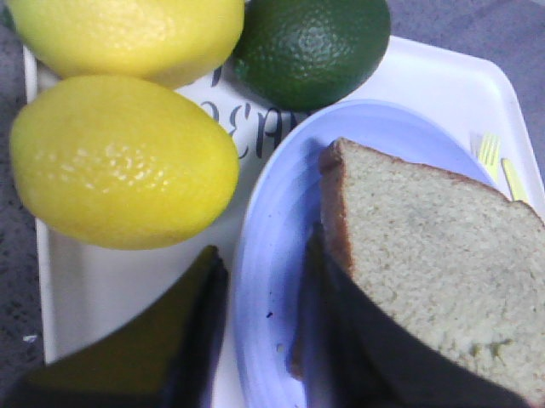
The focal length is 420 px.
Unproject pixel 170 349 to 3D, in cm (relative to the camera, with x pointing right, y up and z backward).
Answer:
(-1.7, -2.7, -6.8)

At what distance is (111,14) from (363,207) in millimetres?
128

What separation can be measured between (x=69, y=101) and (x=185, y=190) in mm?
44

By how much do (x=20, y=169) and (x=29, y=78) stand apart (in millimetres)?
55

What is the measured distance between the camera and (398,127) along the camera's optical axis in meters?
0.256

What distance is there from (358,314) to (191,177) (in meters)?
0.078

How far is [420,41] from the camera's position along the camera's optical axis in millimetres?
348

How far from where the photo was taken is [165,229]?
0.141 m

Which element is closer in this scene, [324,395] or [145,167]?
[324,395]

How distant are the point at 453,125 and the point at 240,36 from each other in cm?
21.5

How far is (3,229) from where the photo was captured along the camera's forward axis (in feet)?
0.498

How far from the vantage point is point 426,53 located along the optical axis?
12.86 inches

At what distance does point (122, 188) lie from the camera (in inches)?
5.06

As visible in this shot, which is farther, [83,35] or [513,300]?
[513,300]

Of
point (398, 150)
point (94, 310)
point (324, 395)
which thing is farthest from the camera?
point (398, 150)

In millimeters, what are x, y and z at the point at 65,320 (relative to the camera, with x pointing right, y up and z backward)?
(-76, -49, -154)

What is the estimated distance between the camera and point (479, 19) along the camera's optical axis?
42.2 centimetres

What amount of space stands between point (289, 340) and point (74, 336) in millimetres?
89

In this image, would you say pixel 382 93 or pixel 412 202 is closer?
pixel 412 202

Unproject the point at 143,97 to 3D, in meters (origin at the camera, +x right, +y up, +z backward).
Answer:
(-0.042, 0.028, -0.135)

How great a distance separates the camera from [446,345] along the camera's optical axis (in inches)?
6.84

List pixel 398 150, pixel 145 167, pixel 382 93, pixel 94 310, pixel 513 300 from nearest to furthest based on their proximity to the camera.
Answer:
pixel 145 167, pixel 94 310, pixel 513 300, pixel 398 150, pixel 382 93

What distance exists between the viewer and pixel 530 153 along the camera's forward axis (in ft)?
1.201
